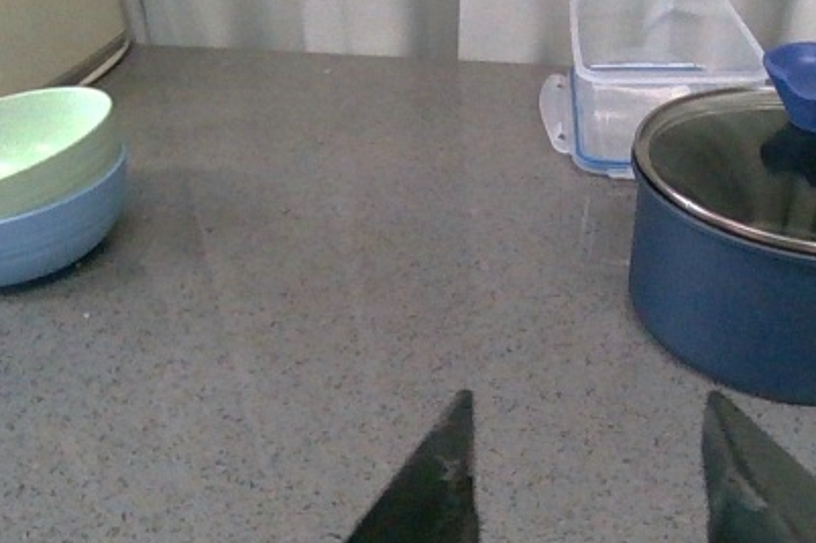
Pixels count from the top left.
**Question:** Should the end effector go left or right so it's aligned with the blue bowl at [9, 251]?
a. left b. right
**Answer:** a

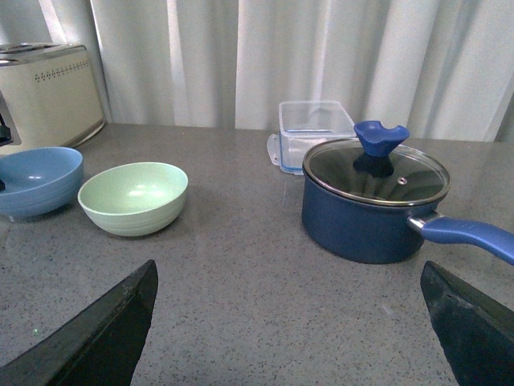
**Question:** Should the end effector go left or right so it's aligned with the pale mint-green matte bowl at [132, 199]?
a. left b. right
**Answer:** a

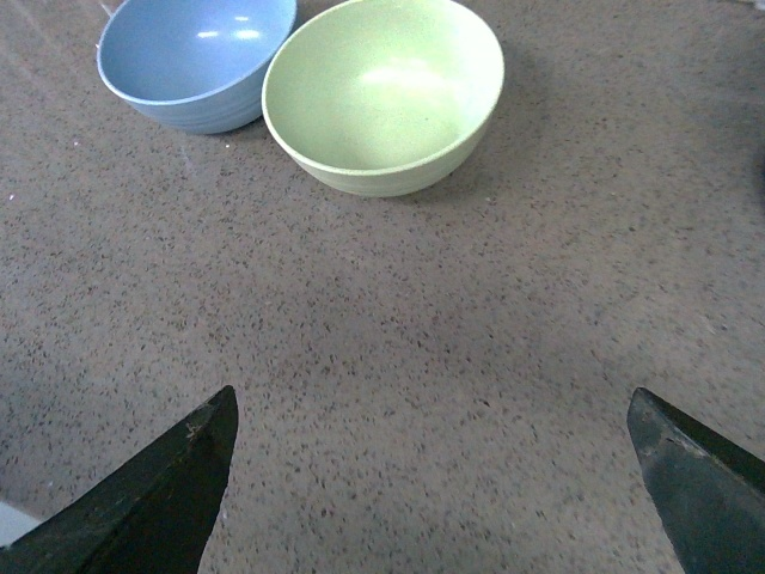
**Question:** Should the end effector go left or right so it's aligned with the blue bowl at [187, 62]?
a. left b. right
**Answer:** a

